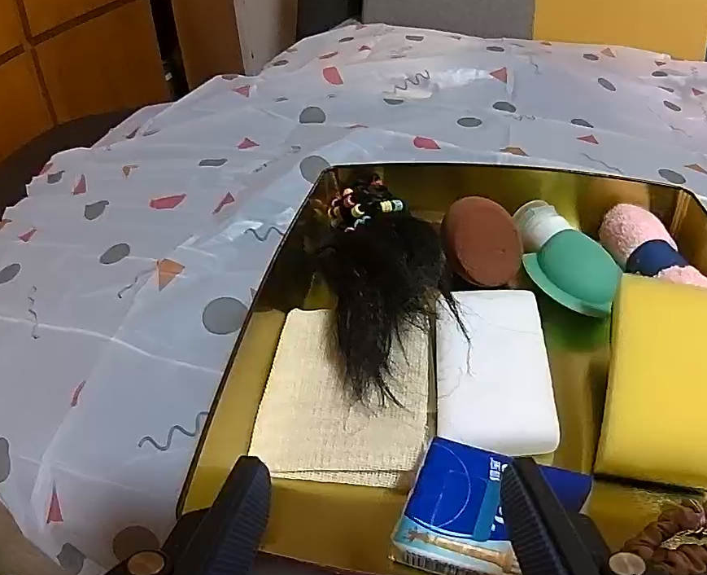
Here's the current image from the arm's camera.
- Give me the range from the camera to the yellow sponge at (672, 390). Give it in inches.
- 7.5 in.
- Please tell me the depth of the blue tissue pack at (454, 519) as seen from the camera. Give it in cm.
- 17.6 cm.
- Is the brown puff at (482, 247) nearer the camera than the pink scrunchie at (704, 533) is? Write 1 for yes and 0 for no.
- 0
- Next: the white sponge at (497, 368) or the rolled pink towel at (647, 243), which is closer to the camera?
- The white sponge.
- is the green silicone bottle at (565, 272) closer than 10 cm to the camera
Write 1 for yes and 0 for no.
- 0
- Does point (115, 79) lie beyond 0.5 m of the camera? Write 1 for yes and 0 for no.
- 1
